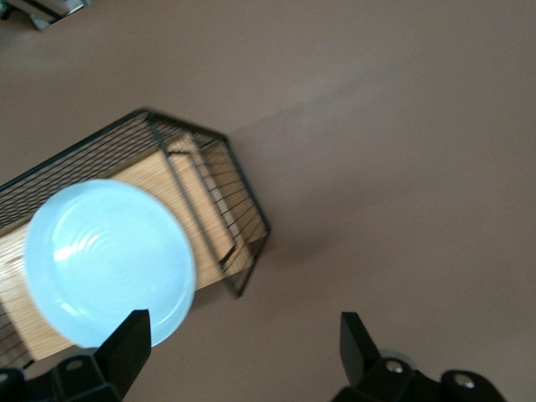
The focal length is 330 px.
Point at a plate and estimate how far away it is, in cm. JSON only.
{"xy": [109, 255], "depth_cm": 33.0}
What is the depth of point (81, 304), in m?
0.34
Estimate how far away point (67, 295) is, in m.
0.34
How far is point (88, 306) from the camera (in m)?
0.34
